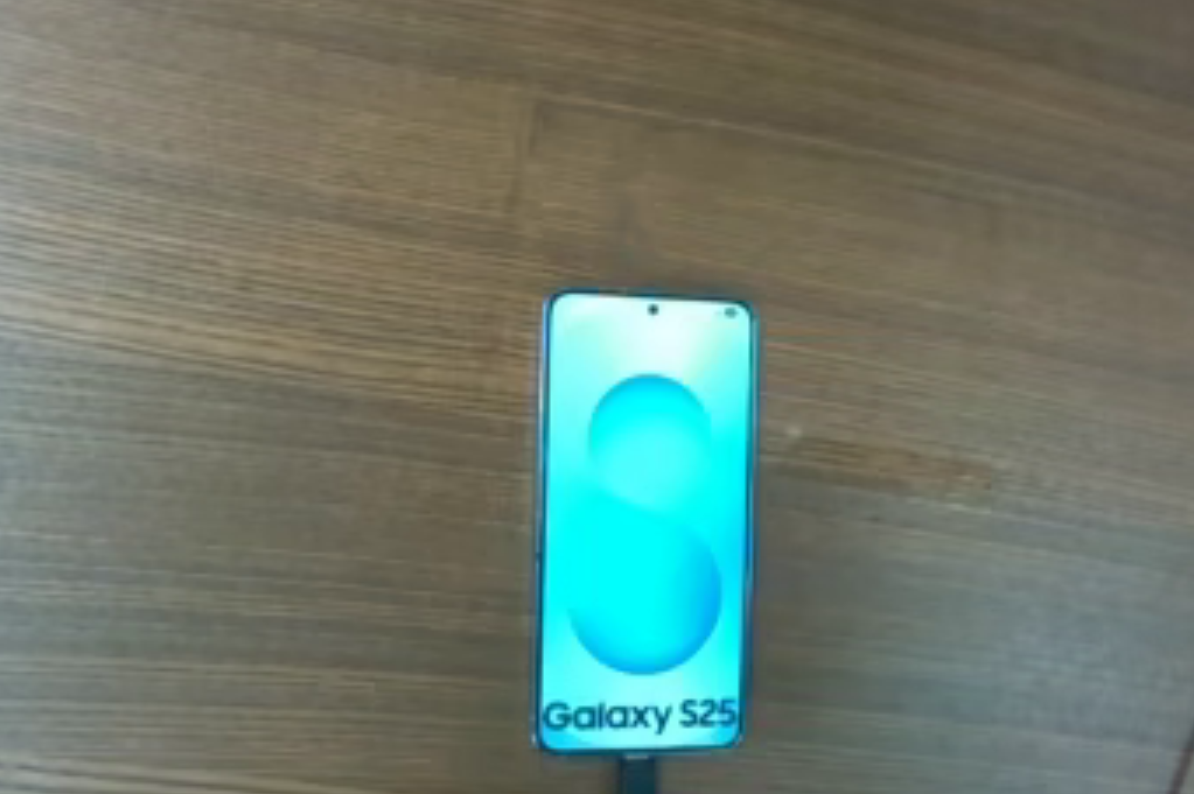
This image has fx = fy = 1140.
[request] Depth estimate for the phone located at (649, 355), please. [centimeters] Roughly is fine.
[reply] 36 centimeters.
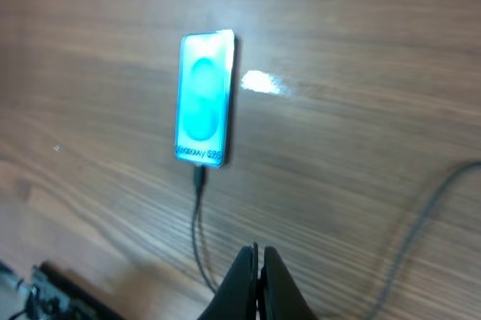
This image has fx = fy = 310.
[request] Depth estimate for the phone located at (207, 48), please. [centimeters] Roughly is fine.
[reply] 34 centimeters.
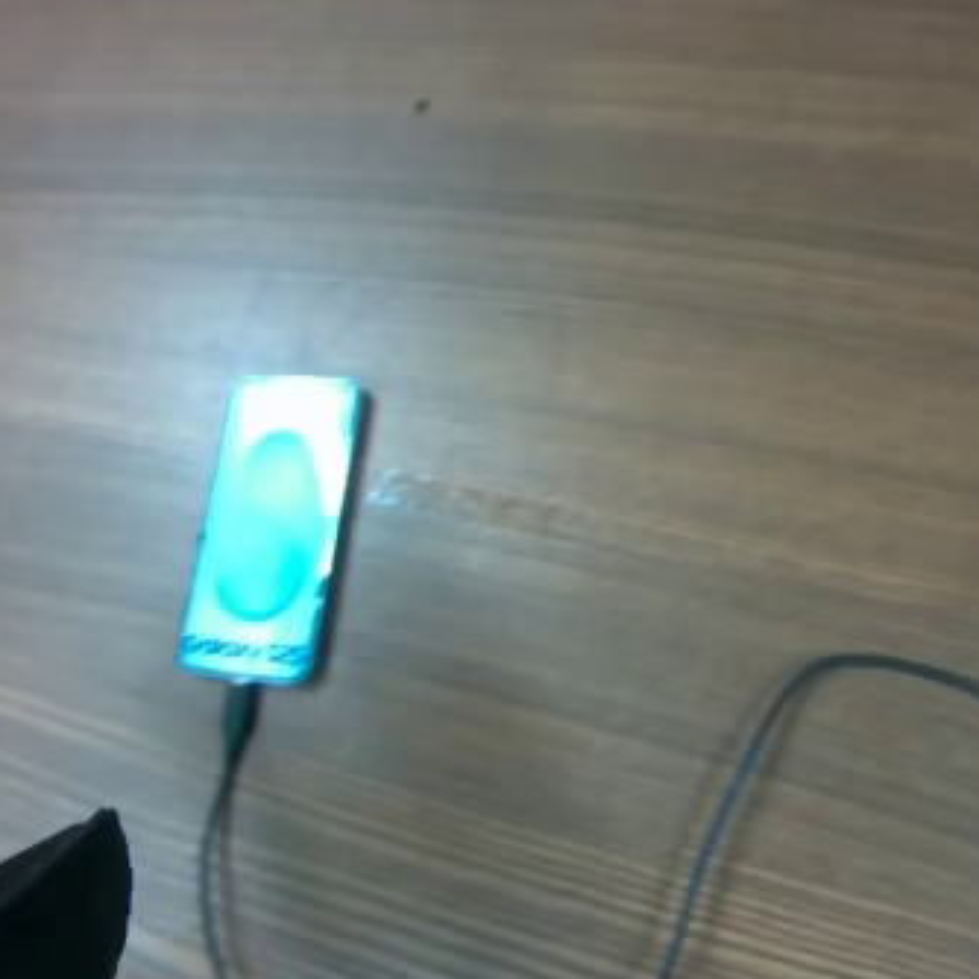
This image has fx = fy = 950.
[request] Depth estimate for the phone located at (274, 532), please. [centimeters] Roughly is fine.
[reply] 45 centimeters.
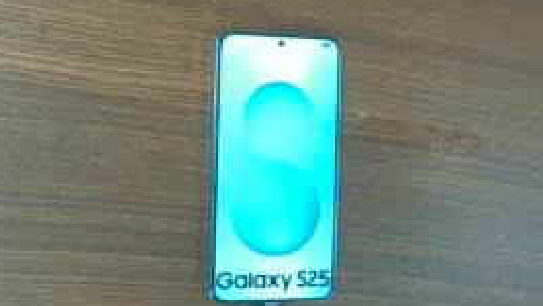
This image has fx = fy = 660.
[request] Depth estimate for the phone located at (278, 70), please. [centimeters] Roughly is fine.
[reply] 36 centimeters.
